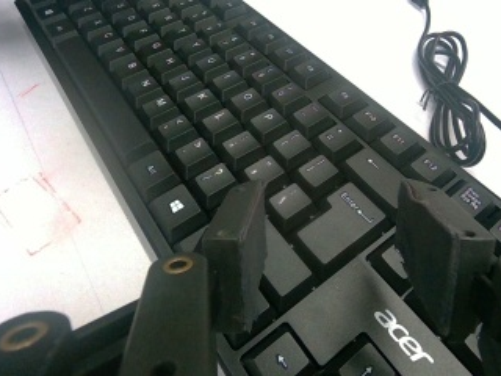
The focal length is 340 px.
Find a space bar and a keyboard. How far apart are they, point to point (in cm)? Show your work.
Space bar: pixel (130, 140), depth: about 16.0 cm
Keyboard: pixel (215, 108), depth: about 17.3 cm
Offset in the image plane: about 4.1 cm
Depth offset = 17.3 - 16.0 = 1.3 cm
Total distance = sqrt(offset in the image plane^2 + depth offset^2) = sqrt(4.1^2 + 1.3^2) = 4.3 cm
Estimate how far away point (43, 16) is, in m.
0.220
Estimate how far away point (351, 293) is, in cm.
12.3
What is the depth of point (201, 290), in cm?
6.3
